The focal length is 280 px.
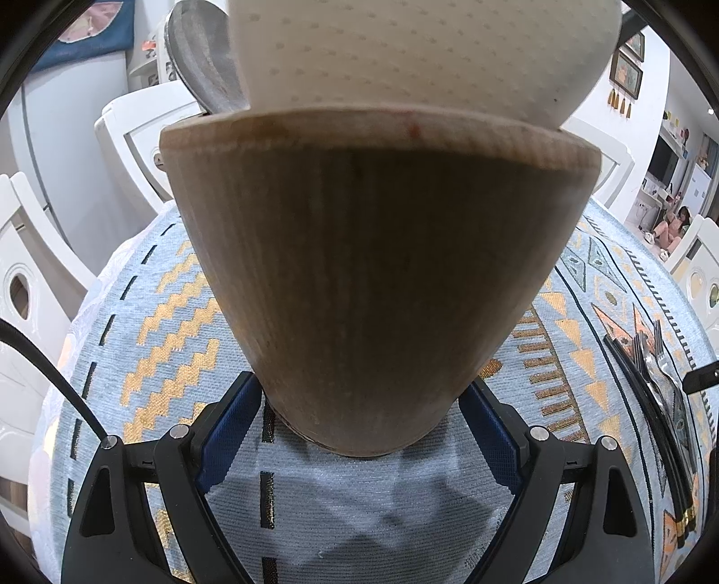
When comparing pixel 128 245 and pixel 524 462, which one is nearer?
pixel 524 462

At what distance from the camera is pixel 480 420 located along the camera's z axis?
0.09 m

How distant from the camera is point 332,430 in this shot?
0.09 metres

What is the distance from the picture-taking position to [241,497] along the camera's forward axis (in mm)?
94

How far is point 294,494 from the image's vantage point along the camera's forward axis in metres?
0.10

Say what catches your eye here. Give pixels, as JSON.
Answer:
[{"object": "wooden utensil holder", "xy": [373, 279]}, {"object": "white spatula", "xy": [427, 54]}, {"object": "grey spoon", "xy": [202, 68]}]

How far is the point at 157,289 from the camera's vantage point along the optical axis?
0.17 metres

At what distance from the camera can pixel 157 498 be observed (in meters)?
0.08

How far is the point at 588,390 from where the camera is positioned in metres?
0.13

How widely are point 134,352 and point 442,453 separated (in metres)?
0.19

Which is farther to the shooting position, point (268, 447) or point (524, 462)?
point (268, 447)

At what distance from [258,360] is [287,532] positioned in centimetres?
8.0

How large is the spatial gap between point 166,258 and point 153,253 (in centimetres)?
2.1

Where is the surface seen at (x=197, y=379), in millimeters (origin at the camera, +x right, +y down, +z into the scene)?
(-87, 41, 130)

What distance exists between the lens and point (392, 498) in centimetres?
9.9

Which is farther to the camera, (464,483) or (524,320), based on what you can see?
(524,320)

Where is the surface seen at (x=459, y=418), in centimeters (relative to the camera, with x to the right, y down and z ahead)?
(4.9, 5.6, 12.4)

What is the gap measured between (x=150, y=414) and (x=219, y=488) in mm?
57
